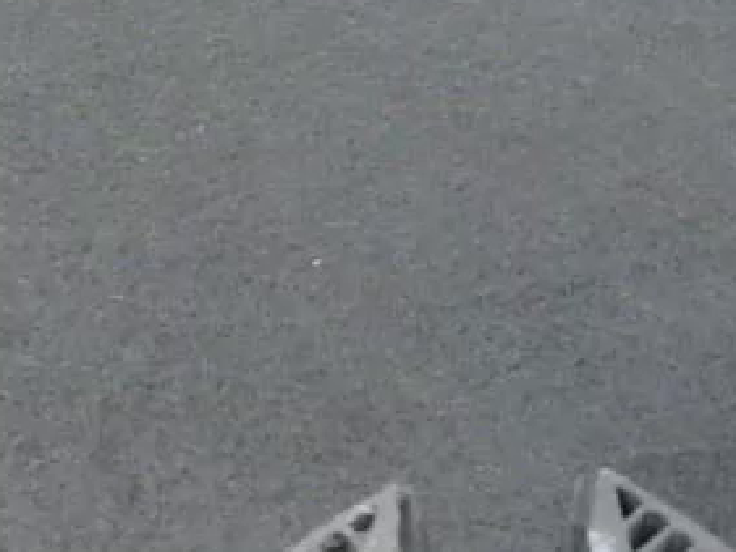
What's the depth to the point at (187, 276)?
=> around 24.4 centimetres
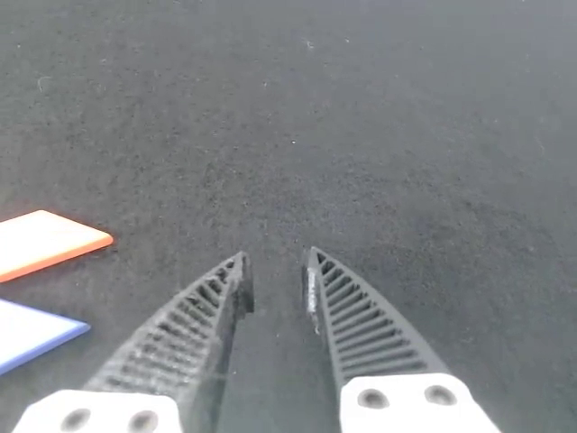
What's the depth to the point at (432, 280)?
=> around 19.4 centimetres
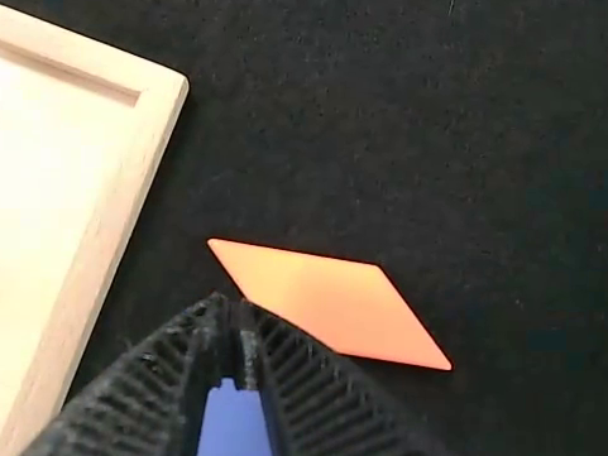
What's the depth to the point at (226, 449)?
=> around 15.1 centimetres
